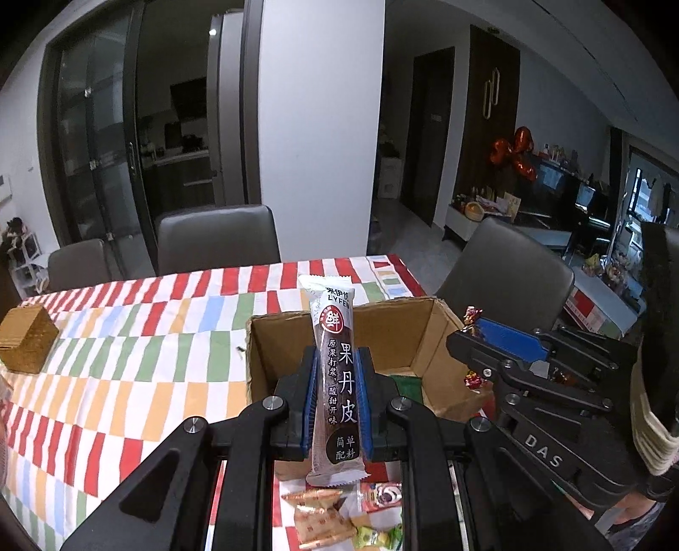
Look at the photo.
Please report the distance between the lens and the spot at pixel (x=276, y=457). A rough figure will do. About 7 centimetres.
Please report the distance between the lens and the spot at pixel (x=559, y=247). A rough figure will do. About 226 centimetres.
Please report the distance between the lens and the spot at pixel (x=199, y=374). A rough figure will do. About 37 centimetres.
